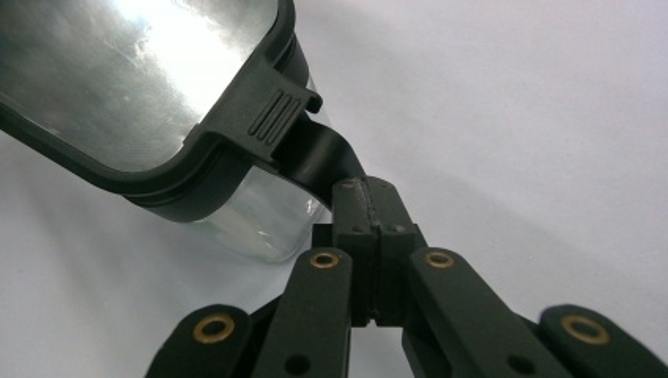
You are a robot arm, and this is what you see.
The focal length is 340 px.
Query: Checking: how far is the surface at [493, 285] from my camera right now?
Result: 0.135 m.
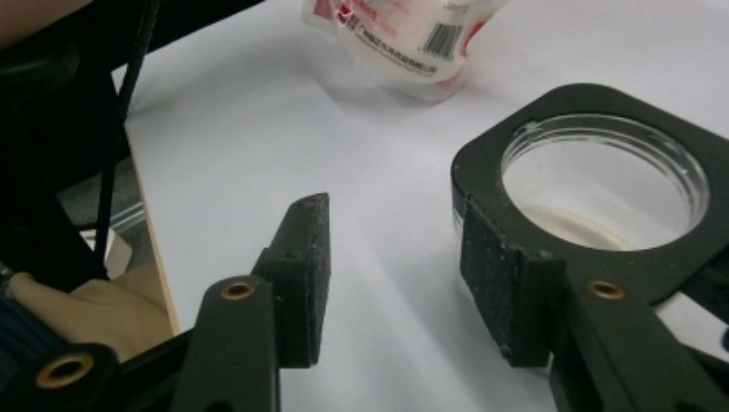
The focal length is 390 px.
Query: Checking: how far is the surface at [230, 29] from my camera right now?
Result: 0.411 m.
